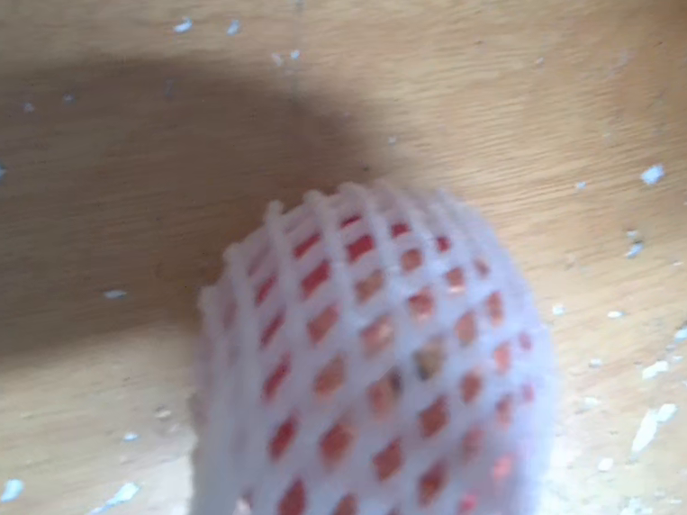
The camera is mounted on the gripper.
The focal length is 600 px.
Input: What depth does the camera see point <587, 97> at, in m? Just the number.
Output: 0.188
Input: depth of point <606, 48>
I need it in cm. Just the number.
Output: 18.8
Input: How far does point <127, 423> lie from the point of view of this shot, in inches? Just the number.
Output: 6.2
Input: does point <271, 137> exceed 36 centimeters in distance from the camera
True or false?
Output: false
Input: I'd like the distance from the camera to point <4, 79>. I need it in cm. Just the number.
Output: 14.0
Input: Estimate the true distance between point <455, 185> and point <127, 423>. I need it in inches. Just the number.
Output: 4.2
